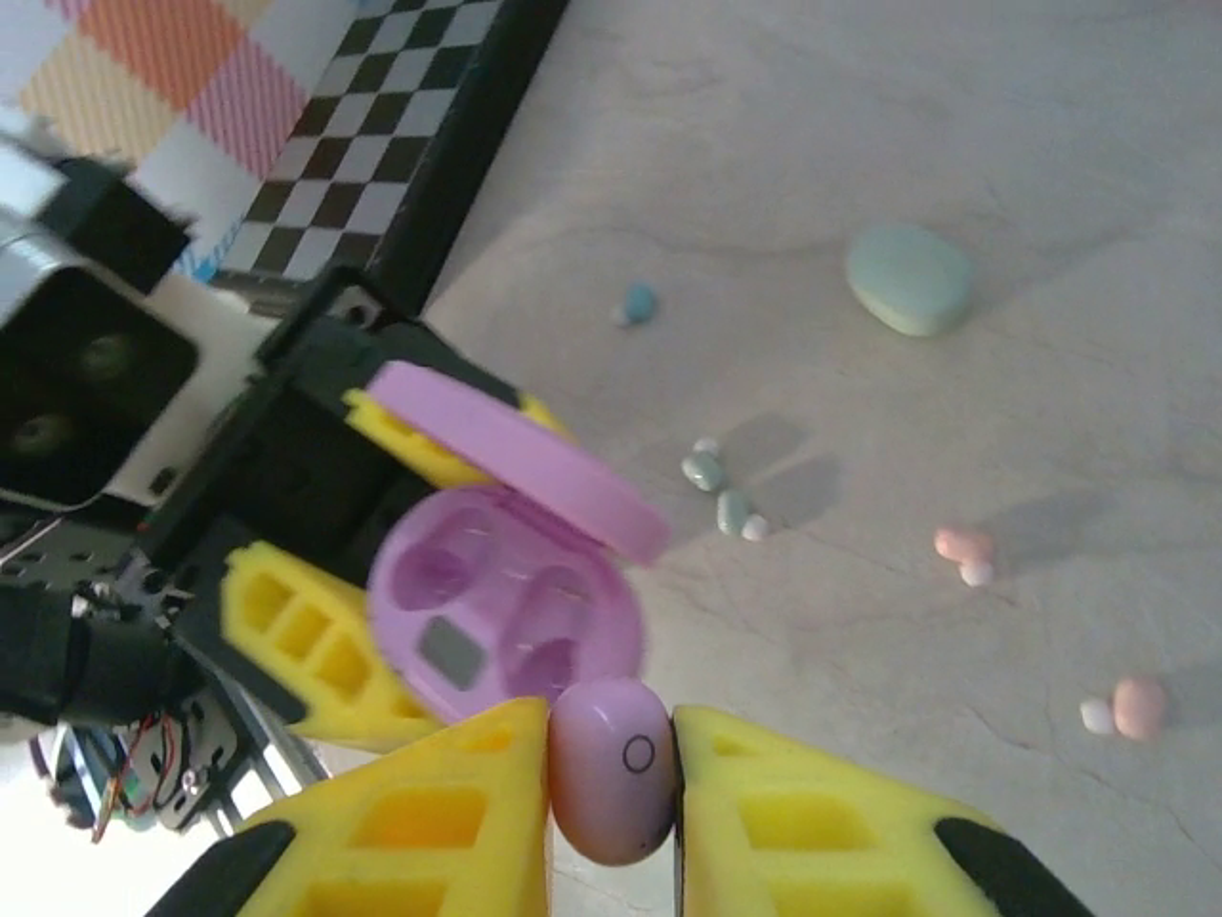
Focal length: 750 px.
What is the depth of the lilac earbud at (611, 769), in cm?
8.1
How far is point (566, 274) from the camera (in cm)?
46.6
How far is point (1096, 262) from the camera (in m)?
0.33
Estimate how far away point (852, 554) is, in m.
0.33
